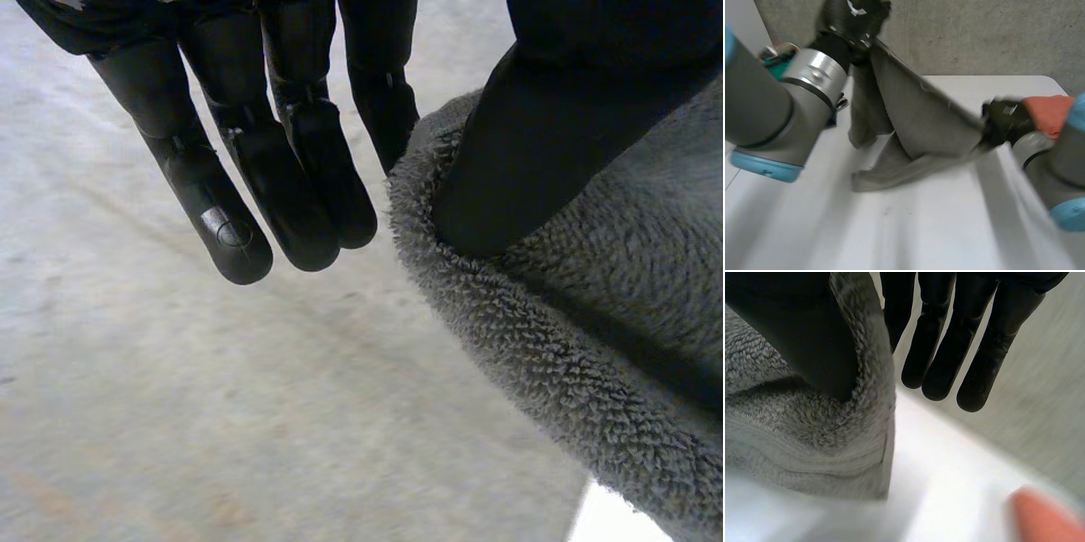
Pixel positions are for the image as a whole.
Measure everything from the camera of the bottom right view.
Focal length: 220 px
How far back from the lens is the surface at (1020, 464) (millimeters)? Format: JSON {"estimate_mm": 621}
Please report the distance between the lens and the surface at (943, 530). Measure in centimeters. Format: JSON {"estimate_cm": 27.8}
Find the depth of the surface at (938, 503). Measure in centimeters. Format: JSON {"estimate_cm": 31.9}
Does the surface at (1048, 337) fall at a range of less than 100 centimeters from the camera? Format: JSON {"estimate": true}
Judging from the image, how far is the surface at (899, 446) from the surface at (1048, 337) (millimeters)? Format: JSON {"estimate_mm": 464}
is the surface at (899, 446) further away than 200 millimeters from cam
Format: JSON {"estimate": true}
